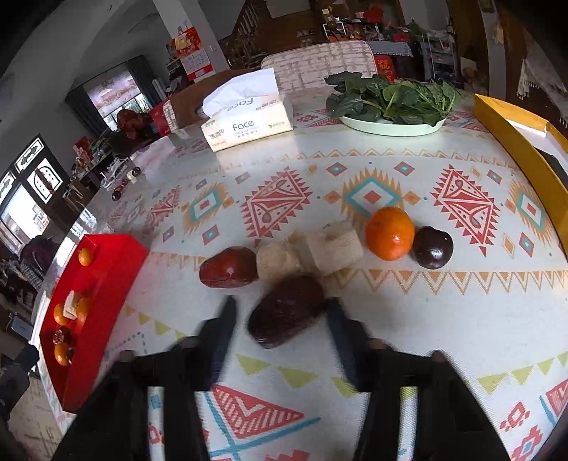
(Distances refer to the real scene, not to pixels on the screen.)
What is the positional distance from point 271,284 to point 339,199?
0.097 m

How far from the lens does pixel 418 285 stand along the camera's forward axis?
4.56 inches

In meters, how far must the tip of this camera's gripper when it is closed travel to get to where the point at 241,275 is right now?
0.033

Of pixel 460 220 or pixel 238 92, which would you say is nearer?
pixel 460 220

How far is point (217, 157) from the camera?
1.055 ft

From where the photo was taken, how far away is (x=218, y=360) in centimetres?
7.9

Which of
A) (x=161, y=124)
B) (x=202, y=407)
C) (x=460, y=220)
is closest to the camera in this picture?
(x=202, y=407)

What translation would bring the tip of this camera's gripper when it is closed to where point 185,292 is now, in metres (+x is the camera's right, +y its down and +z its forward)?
(-0.083, 0.005, 0.043)

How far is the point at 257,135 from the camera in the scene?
302 mm

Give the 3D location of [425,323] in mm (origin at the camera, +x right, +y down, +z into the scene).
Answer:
(85, 46, 101)

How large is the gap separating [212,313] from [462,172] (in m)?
0.265

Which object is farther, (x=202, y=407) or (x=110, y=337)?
(x=110, y=337)

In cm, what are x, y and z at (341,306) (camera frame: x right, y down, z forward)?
(3.0, 3.1, 10.1)

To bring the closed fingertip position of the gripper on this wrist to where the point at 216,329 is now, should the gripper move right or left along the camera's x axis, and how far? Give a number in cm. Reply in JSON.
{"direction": "left", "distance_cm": 2.9}

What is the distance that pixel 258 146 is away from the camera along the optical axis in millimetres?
297

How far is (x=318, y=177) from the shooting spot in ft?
0.683

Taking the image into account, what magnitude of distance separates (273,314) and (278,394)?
0.166 feet

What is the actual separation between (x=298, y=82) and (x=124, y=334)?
83.3 centimetres

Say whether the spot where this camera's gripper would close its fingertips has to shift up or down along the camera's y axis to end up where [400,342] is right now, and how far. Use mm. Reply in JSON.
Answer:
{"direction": "down", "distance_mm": 19}

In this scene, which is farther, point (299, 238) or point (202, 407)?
point (299, 238)

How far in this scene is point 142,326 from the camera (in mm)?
163

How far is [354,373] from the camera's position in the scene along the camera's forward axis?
0.223 feet

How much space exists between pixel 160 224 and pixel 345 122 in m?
0.283

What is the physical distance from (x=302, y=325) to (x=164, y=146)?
2.208 feet

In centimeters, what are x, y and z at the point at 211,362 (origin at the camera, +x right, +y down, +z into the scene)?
(-2.7, 4.5, 7.2)

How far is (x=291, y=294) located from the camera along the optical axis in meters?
0.112

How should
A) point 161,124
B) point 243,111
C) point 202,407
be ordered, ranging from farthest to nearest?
1. point 161,124
2. point 243,111
3. point 202,407
